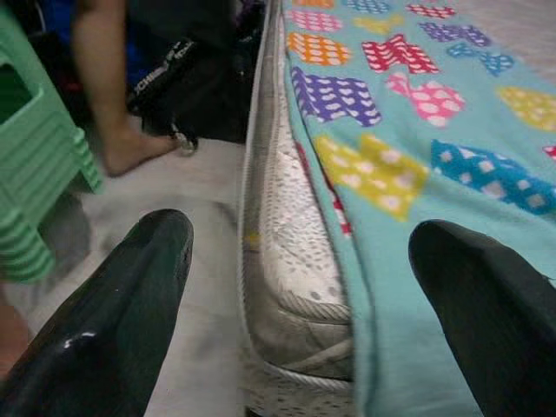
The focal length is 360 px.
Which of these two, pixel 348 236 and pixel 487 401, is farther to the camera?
pixel 348 236

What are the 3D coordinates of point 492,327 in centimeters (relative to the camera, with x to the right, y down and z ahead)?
(4.1, 2.3, 6.8)

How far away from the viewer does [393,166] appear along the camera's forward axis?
1.210 ft

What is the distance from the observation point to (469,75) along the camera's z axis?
0.60 metres

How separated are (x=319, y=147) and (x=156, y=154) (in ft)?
2.43

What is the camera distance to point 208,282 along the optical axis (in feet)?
2.49

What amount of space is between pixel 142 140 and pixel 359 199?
2.561 ft

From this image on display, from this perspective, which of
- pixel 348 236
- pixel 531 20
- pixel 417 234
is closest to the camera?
pixel 417 234

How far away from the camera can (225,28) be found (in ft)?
3.34

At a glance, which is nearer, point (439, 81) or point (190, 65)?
point (439, 81)

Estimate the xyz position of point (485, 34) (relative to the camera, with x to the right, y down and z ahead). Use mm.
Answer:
(468, -400, 809)

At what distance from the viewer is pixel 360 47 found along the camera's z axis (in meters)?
0.65

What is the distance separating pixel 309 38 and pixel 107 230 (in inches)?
24.27

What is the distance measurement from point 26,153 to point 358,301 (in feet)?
2.29

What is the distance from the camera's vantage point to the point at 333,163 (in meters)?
0.36

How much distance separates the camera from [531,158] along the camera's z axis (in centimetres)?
41.9

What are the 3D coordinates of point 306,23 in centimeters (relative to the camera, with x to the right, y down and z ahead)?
(5.1, -37.6, 71.8)

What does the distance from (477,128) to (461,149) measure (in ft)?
0.37

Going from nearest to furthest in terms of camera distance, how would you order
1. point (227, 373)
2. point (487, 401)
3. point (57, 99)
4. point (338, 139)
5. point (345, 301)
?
point (487, 401)
point (345, 301)
point (338, 139)
point (227, 373)
point (57, 99)

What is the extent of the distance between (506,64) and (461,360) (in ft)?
2.48

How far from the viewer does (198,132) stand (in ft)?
3.58

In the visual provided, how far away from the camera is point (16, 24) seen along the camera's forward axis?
0.65 meters

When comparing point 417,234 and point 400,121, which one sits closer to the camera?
point 417,234
